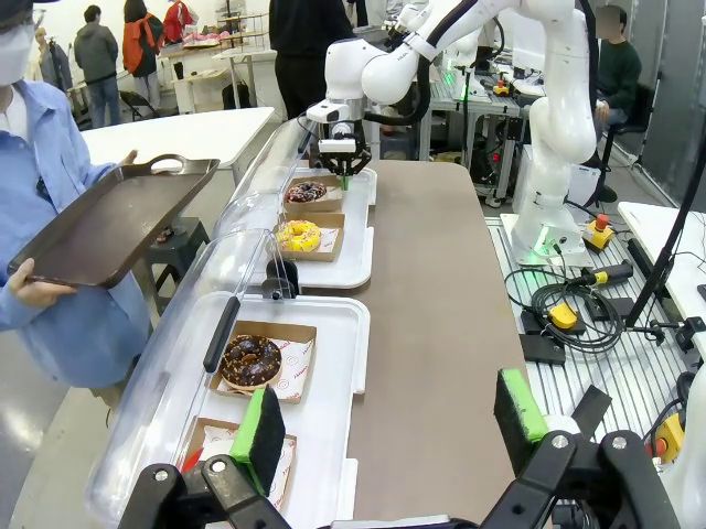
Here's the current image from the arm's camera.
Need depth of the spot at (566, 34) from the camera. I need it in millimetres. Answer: About 627 mm.
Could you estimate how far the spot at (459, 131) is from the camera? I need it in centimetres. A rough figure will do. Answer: About 277 cm.
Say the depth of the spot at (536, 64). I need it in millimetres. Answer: About 2065 mm.
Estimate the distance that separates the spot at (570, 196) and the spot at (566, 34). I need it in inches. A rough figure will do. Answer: About 72 in.
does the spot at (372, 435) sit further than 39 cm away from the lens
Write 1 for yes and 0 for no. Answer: 1
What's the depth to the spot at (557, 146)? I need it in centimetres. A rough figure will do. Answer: About 80 cm.
